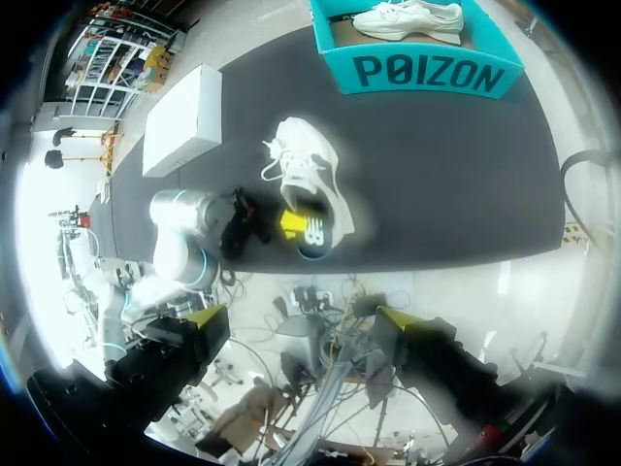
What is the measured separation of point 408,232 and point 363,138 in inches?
8.50

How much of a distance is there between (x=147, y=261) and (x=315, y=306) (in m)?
1.008

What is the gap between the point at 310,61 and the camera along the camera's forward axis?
1.275 feet

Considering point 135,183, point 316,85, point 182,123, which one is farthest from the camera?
point 135,183

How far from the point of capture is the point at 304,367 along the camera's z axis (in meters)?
1.077

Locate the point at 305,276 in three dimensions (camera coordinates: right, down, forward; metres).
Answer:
(0.005, 0.244, 1.219)

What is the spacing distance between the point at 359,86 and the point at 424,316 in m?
1.259

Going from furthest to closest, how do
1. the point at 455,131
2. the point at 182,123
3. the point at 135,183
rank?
the point at 135,183 > the point at 182,123 > the point at 455,131

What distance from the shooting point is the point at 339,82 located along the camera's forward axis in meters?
0.326

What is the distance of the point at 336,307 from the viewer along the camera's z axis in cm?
116.1

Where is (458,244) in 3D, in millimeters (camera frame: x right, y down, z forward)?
(318, 18, 335)

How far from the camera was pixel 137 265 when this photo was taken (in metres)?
2.467

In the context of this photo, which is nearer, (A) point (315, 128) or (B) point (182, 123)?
(A) point (315, 128)

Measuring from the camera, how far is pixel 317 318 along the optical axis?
120.7cm

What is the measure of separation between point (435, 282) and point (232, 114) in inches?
50.01

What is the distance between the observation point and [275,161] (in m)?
0.469

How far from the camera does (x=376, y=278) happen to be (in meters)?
1.063

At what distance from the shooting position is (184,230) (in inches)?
14.42

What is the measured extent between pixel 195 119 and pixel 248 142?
0.562 feet

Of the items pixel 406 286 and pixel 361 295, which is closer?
pixel 406 286

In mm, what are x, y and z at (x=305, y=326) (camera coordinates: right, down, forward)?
(5, 549, 1153)

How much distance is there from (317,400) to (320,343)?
45.3 centimetres

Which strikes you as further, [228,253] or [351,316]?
[351,316]
